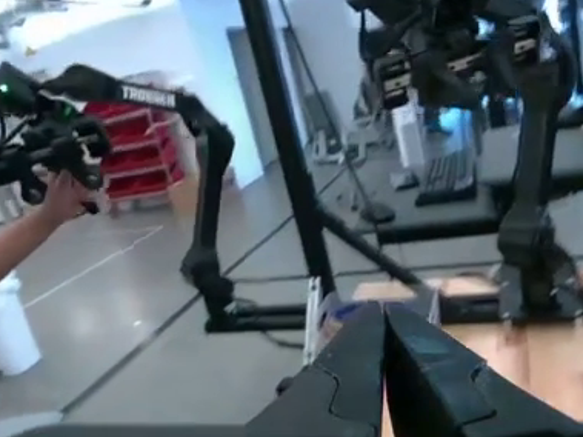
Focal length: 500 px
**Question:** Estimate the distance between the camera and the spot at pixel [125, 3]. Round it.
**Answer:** about 19 feet

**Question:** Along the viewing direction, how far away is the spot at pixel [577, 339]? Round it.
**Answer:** about 2 feet

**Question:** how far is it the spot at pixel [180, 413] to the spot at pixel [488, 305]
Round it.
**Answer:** about 6 feet

